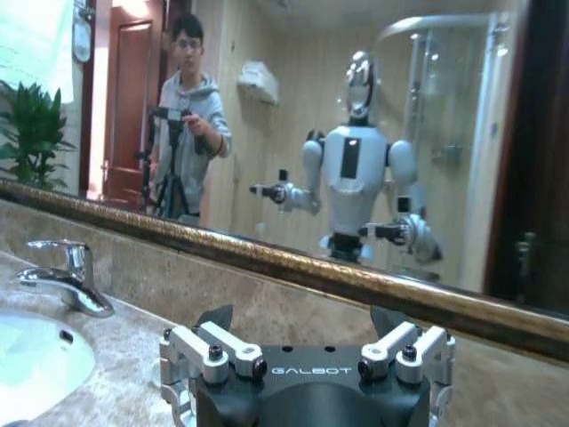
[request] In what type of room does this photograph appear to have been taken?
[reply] A bathroom
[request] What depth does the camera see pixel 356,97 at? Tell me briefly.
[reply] It's 1241 mm away.
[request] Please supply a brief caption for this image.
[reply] A humanoid robot reflected in a mirror
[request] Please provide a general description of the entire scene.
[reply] A robotic gripper extends into view in front of a large framed mirror above a stone countertop with a white basin. The mirror reflects a white and grey humanoid robot and a person in a grey hooded top standing beside a tripod. A green plant, a wooden door and a glass shower enclosure are also visible.
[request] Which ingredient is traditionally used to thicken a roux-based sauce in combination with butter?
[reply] Flour
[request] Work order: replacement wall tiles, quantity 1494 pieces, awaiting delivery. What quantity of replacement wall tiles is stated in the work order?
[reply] 1494 pieces
